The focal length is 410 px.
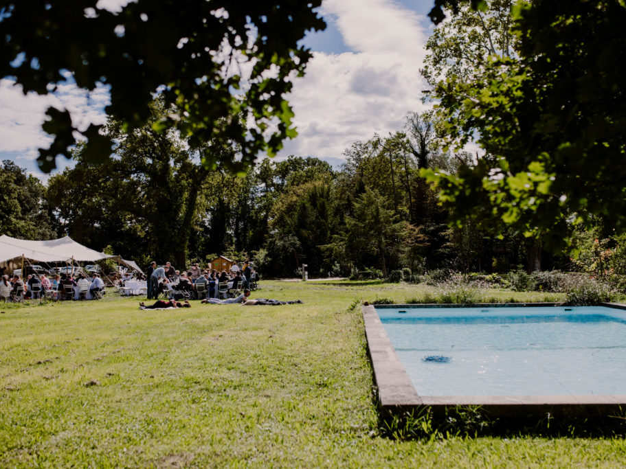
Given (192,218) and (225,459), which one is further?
(192,218)

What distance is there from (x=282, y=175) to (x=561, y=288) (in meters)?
46.2

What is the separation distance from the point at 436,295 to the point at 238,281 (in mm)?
9854

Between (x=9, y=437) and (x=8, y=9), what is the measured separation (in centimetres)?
401

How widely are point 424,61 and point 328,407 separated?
88.0ft

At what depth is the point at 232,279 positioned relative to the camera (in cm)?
2044

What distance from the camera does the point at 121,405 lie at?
461 centimetres

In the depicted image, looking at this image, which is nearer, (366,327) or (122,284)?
(366,327)

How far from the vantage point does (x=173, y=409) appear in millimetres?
4460

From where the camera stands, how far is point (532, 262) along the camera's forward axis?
953 inches

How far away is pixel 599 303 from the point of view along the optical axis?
1285cm

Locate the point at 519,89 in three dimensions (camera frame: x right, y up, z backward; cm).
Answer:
(144, 101, -282)

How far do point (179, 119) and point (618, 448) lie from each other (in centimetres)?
434

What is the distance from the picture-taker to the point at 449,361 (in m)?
8.95

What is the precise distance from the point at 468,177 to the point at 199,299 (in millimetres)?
17126

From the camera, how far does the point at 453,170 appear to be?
3949 cm

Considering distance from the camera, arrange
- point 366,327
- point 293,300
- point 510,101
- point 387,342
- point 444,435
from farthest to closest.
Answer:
point 293,300 → point 366,327 → point 387,342 → point 444,435 → point 510,101

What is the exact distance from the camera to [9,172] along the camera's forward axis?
44.7 meters

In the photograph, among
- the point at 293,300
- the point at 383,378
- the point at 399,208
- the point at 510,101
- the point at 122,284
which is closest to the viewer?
the point at 510,101

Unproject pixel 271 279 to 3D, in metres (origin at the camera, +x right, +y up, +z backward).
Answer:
(-3.74, -4.05, -36.42)

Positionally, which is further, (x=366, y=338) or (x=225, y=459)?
(x=366, y=338)

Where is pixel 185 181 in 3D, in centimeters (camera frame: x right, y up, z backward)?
(-1047, 433, -3354)

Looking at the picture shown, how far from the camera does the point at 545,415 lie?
3927mm
